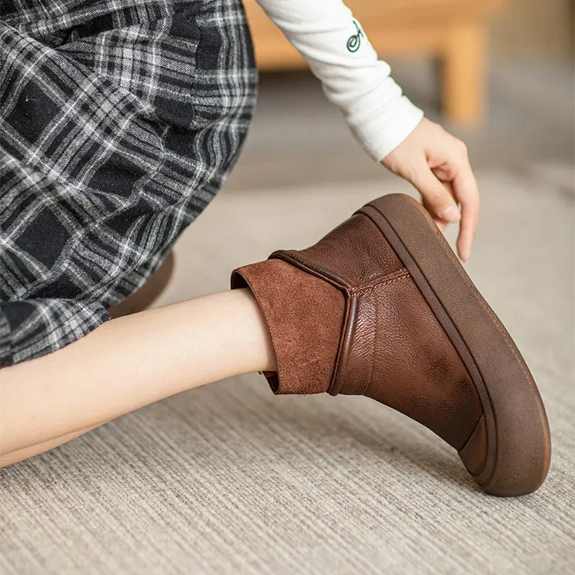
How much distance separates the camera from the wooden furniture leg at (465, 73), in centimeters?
209 centimeters, roughly.
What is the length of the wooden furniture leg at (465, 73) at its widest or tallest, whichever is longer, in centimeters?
17 centimeters or so.
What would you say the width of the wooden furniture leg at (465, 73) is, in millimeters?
Looks like 69 millimeters.
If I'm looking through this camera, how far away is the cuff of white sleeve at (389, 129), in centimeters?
102 centimeters from the camera.
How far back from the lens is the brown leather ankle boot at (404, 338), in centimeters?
The brown leather ankle boot at (404, 338) sits about 94 centimeters away.
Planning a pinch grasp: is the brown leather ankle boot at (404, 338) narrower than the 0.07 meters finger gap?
no
